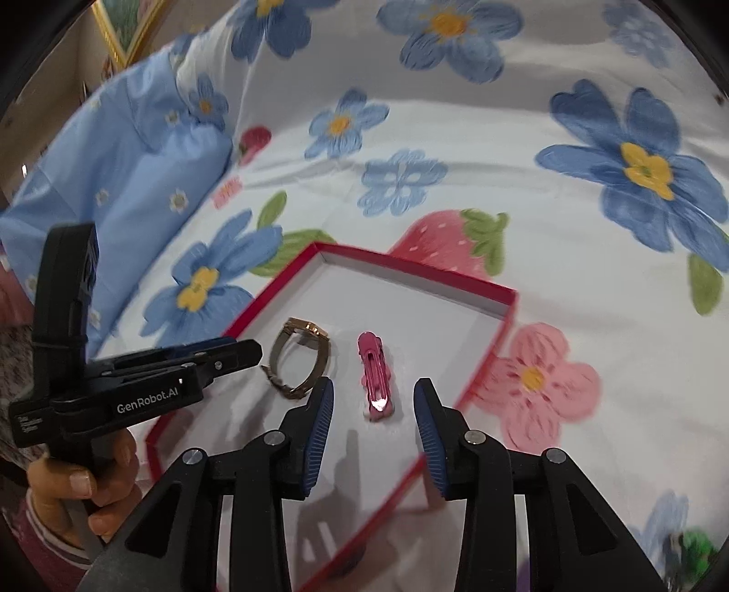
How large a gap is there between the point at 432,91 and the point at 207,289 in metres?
0.404

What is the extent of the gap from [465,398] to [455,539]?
0.263ft

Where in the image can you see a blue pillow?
(114, 182)

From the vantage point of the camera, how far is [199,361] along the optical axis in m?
0.138

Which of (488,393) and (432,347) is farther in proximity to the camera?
(432,347)

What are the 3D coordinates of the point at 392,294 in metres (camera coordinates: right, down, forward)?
(0.018, -0.014, 0.226)

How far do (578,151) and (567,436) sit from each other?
29.5cm

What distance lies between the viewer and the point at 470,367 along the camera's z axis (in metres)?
0.165

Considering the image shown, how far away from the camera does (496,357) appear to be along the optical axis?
0.162 m

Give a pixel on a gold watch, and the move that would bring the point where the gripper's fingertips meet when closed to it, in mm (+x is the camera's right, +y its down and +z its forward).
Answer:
[301,359], offset (-57, 2, 93)

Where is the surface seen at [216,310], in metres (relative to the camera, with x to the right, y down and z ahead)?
(-0.183, -0.003, 0.298)

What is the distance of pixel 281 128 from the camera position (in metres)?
0.432

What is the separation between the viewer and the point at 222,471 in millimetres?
64

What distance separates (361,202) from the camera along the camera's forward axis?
0.321m

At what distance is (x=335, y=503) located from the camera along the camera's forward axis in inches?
5.50

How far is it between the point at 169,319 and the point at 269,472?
0.381 metres

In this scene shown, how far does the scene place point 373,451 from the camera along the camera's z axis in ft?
0.510

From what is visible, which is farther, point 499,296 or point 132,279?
point 132,279

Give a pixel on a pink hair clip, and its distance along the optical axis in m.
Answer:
[376,373], 0.178 m

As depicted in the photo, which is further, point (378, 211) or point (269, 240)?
point (269, 240)
